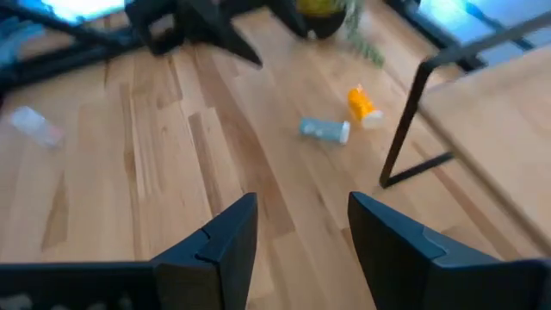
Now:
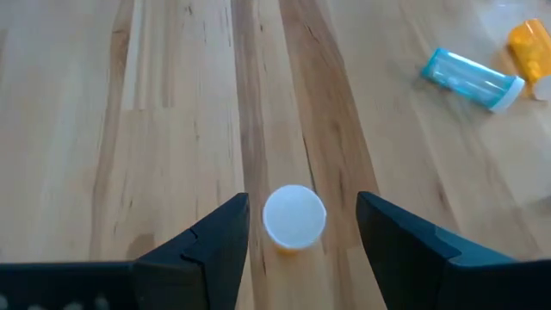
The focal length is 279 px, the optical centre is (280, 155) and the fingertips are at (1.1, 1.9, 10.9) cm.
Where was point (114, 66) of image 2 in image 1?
[129, 175]
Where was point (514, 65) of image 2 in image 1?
[354, 112]
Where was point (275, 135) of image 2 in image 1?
[226, 192]
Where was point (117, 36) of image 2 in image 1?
[129, 156]
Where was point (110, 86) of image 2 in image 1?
[129, 187]
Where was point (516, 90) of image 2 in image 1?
[346, 129]
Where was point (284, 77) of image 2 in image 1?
[226, 157]
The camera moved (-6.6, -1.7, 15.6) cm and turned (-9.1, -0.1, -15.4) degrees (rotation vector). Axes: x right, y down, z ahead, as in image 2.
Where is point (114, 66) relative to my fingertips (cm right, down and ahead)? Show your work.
In image 1: (129, 175)
Lens distortion: small
Without the rotation = (129, 175) rotated by (9.1, 0.1, 15.4) degrees = (134, 90)
Parallax in y = 90 - 66 = 24 px
Pixels from centre = 90 - 155 = -65 px
Depth = (focal length * move down - pixels from centre * move ahead) / parallax = (279 * (-1.7) - (-65) * 15.6) / 24 = (-474.3 - (-1014)) / 24 = 539.7 / 24 = 22.5 cm
Right of the camera: about -13.6 cm
Down from the camera: about -7.3 cm
Offset = (right, down, depth) - fingertips = (-13.6, -7.3, 22.5) - (1.1, 1.9, 10.9) = (-14.7, -9.2, 11.6) cm
Is that point where the fingertips would close? no
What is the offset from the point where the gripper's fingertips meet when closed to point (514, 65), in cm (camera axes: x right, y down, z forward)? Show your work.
In image 1: (354, 112)
Lens distortion: small
Without the rotation = (354, 112) rotated by (9.1, 0.1, 15.4) degrees = (372, 88)
Parallax in x = 372 - 514 = -142 px
Pixels from centre = 372 - 280 = 92 px
Depth = (focal length * move right - pixels from centre * move ahead) / parallax = (279 * (-6.6) - 92 * 15.6) / (-142) = (-1841.4 - 1435.2) / (-142) = -3276.6 / (-142) = 23.1 cm
Right of the camera: about 19.6 cm
Down from the camera: about -7.6 cm
Offset = (right, down, depth) - fingertips = (19.6, -7.6, 23.1) - (1.1, 1.9, 10.9) = (18.5, -9.5, 12.2) cm
Is that point where the fingertips would close? no
